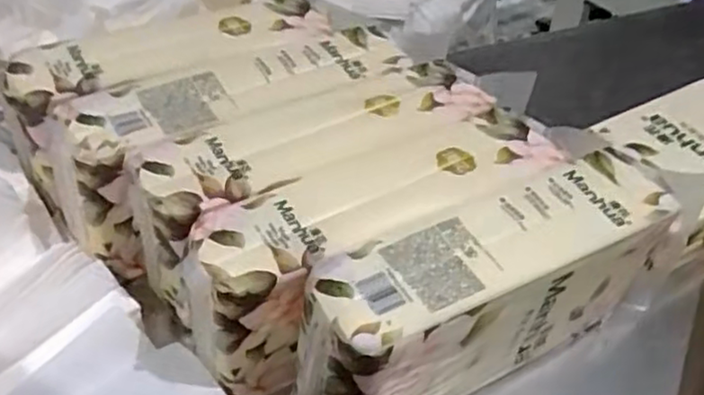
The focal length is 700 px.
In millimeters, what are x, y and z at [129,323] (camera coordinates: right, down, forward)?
(-187, 106, 574)

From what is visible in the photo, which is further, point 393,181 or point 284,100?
point 284,100

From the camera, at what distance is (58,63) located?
0.63 meters

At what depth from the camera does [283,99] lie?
637 mm

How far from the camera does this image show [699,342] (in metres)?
0.67

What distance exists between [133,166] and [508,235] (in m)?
0.30

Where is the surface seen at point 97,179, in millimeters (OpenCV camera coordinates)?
(-208, -14, 566)

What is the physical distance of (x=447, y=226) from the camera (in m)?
0.54

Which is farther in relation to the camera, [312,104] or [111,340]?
[312,104]

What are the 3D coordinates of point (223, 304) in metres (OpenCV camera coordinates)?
(-0.092, 0.077, 0.490)

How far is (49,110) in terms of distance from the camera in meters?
0.59

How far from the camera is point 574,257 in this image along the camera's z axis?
0.53 meters

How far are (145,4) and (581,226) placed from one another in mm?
651

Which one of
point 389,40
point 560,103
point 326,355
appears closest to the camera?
point 326,355

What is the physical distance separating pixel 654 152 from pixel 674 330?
0.608 feet

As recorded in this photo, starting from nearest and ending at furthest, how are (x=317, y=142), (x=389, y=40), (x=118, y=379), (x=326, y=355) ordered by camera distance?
(x=326, y=355), (x=118, y=379), (x=317, y=142), (x=389, y=40)

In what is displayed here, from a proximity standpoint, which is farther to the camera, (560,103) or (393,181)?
(560,103)

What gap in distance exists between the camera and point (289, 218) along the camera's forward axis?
0.54 metres

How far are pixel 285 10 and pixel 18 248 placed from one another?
1.149ft

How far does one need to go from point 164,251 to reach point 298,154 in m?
0.14

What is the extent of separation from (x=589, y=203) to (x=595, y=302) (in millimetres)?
102

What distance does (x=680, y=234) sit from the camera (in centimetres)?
65.6

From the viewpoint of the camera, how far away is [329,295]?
49.0 centimetres
